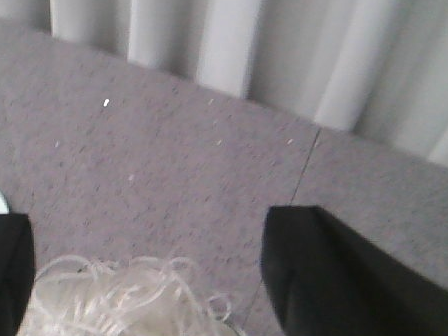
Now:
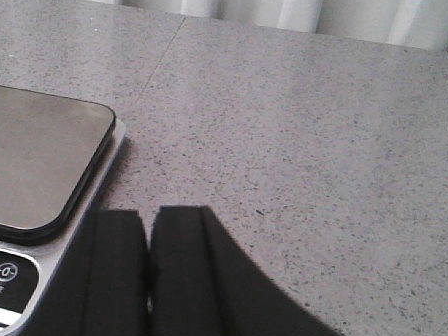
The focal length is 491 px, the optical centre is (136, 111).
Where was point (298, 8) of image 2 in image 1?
out of view
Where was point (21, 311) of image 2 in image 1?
out of view
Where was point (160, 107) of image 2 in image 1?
hidden
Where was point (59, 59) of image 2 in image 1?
[180, 190]
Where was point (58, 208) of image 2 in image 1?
out of view
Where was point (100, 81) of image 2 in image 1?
[222, 235]
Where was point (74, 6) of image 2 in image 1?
[197, 98]
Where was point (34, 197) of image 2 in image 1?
out of view
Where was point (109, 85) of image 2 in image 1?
[232, 244]
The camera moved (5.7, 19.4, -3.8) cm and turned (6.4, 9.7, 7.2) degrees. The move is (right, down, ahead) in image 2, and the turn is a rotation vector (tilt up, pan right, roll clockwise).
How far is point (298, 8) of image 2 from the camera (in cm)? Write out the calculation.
In image 1: out of view, so can't triangulate
Depth by eye ≈ 63.2 cm
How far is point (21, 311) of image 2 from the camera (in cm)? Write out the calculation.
In image 1: out of view, so can't triangulate
Depth by eye ≈ 25.2 cm
